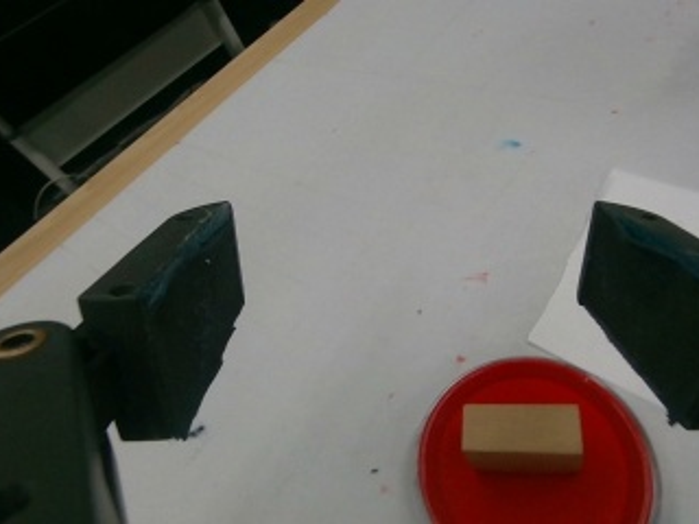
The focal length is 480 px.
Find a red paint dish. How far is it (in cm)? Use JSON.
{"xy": [599, 496], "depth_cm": 14.9}
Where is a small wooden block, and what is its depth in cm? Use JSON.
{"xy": [523, 437], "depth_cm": 14.3}
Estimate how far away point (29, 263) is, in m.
0.369
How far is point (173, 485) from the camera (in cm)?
20.8
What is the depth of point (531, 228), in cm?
23.7
